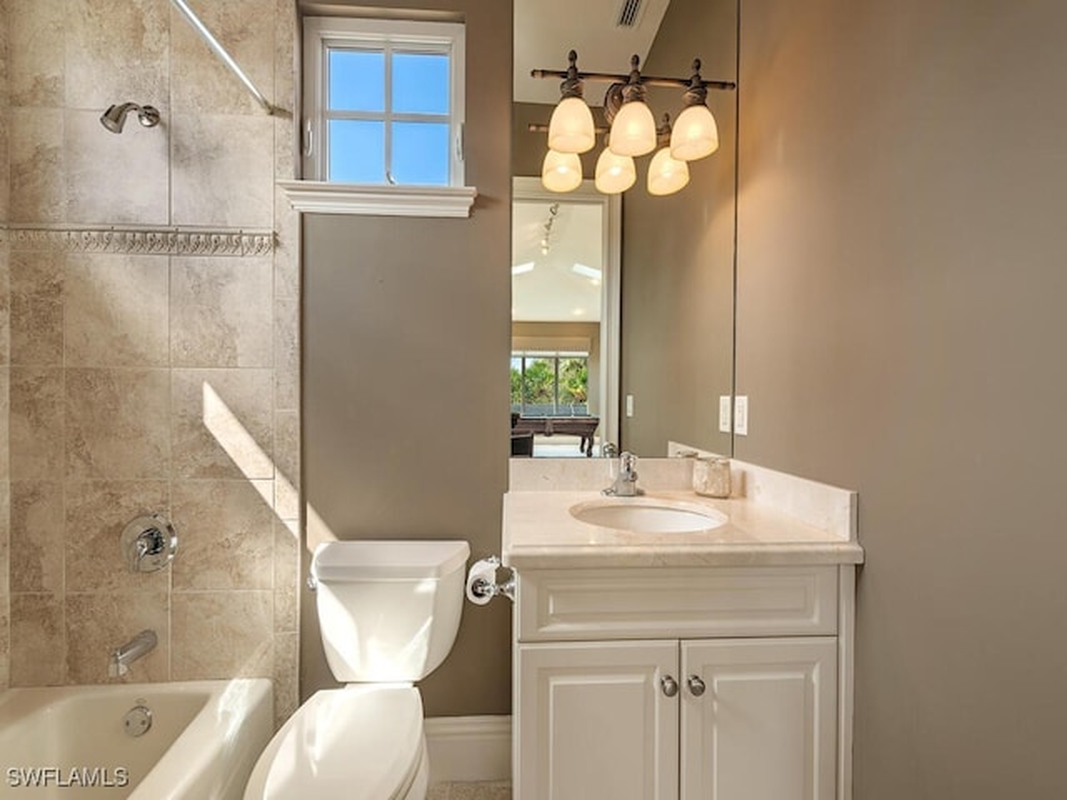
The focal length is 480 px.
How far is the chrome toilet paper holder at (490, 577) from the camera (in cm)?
138.5
